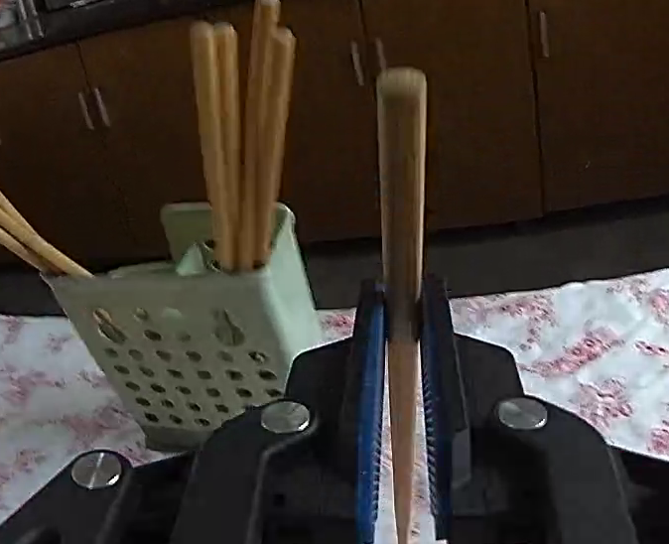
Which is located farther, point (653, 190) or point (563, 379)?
point (653, 190)

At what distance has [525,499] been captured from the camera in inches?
2.88

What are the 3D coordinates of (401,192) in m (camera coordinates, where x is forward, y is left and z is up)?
(0.104, -0.011, 0.014)

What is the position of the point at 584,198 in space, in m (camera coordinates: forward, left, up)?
(1.490, -0.645, 0.177)

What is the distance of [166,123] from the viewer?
152.6 cm

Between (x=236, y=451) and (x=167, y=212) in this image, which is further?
(x=167, y=212)

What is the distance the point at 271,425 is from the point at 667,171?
5.269ft

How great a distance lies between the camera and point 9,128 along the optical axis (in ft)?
5.301

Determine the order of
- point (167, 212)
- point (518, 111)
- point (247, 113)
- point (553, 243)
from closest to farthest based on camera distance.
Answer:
point (247, 113), point (167, 212), point (518, 111), point (553, 243)

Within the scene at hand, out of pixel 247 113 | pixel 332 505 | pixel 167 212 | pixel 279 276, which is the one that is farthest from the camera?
pixel 167 212

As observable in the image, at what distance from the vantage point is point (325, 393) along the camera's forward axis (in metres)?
0.094

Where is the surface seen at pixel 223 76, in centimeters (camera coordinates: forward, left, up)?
(18.8, 3.7, 6.1)

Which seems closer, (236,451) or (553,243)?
(236,451)

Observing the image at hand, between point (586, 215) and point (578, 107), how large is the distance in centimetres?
34.5

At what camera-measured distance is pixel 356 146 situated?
4.897ft

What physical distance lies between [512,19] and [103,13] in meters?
1.085

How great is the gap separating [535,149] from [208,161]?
4.439ft

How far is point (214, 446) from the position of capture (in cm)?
7.9

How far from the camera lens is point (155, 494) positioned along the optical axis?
0.260ft

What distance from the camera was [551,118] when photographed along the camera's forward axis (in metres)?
1.376

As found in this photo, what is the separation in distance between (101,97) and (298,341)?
4.683ft

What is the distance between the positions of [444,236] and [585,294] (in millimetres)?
1244

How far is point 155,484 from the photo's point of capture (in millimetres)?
80
